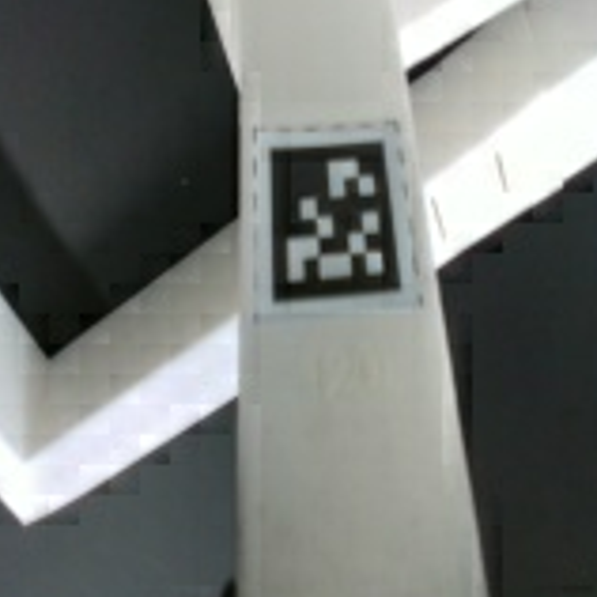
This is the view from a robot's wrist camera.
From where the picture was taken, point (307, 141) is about 10.1 centimeters away.
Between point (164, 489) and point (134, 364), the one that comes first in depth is point (134, 364).
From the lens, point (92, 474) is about 24.0 centimeters away.
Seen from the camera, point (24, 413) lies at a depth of 24.1 centimeters.
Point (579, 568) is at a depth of 31.8 centimeters.
